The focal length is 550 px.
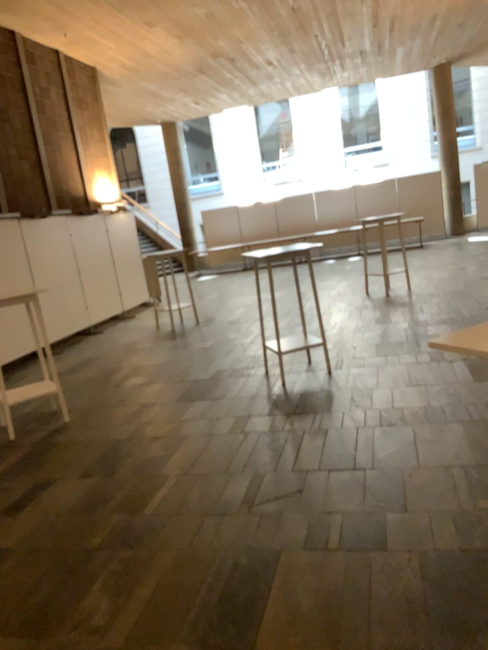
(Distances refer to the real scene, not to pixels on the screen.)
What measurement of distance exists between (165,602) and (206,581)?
19 centimetres

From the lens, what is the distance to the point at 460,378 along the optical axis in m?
4.39

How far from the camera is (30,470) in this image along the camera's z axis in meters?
3.89

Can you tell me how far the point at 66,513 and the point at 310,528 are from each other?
4.83 ft

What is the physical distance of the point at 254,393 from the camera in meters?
4.78

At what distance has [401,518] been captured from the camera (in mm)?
2633

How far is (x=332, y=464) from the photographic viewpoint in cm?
330

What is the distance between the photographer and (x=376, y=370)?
482cm

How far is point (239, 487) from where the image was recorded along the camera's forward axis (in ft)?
10.4

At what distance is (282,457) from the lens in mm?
3514

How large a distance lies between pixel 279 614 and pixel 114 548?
3.33 feet

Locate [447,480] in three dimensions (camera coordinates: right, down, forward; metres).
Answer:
(1.09, 0.87, 2.92)

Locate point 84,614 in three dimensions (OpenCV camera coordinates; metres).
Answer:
(-0.67, 1.25, 2.30)

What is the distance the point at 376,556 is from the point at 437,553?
0.26 meters

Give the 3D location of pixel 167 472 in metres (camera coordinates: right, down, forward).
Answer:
(-0.48, 1.00, 3.52)

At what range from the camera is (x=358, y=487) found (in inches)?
117
